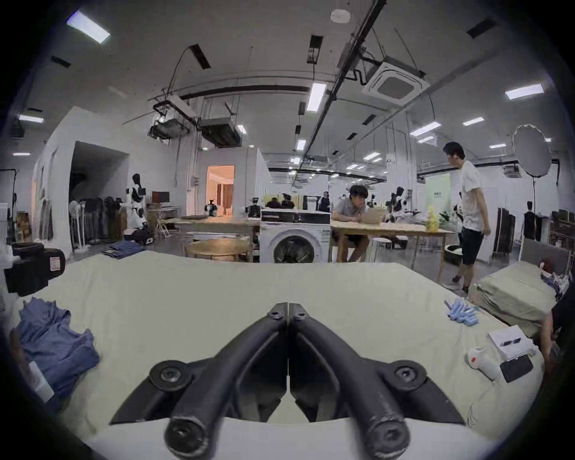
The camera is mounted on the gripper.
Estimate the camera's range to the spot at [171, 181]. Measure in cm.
about 507.5 centimeters
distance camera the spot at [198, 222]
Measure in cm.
about 143.3 centimeters
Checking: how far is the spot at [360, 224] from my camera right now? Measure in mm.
about 1626 millimeters
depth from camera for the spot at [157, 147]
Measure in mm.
about 4168 millimeters
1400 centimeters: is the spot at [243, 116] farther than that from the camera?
nope
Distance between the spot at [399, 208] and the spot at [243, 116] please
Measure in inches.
about 288.6 inches
